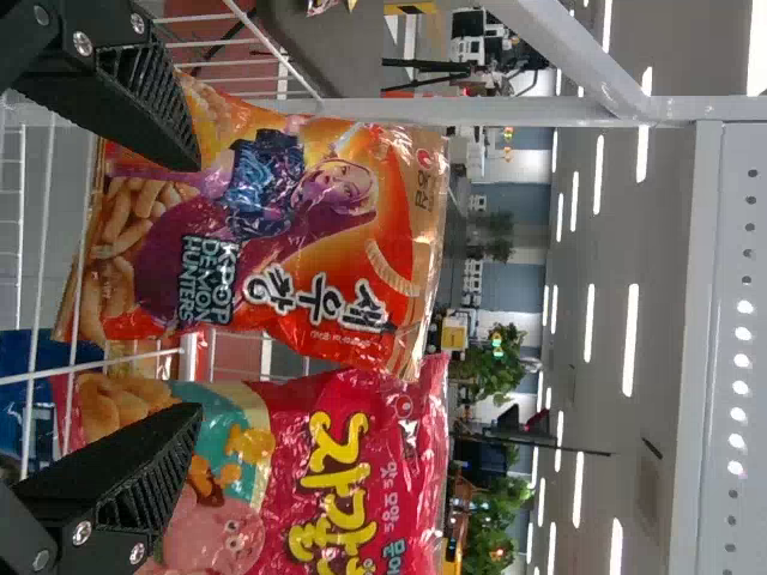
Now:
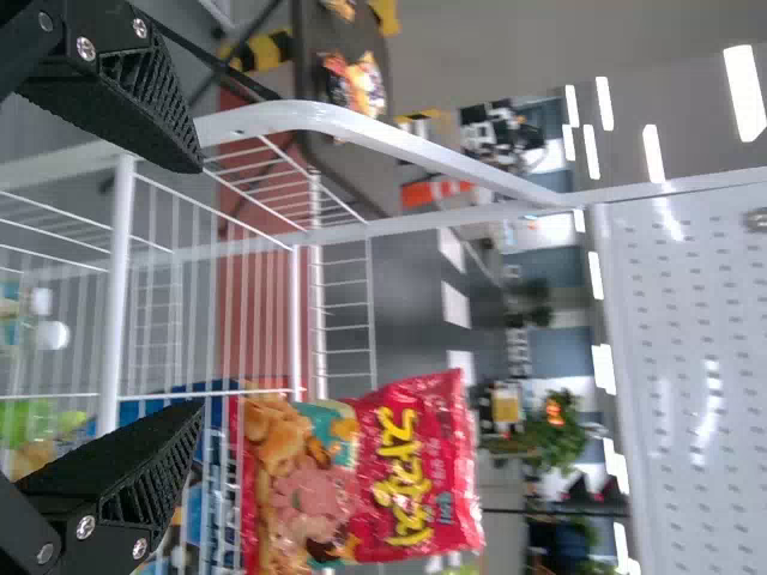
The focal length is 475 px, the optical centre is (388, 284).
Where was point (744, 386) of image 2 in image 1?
out of view
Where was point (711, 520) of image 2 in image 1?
out of view
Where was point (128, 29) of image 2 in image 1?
on the gripper
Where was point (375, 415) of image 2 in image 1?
[305, 424]
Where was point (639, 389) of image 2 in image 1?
[711, 428]
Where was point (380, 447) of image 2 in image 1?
[306, 474]
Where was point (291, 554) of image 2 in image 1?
out of view
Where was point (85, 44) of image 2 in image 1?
on the gripper
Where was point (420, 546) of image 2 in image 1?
out of view
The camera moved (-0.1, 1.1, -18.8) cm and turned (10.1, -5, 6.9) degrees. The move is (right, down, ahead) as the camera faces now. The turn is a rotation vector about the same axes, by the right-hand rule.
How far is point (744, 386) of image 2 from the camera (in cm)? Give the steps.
Match in image 1: out of view, so can't triangulate
Depth ≈ 41.3 cm
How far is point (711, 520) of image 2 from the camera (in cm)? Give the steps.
Match in image 1: out of view, so can't triangulate
Depth ≈ 41.0 cm
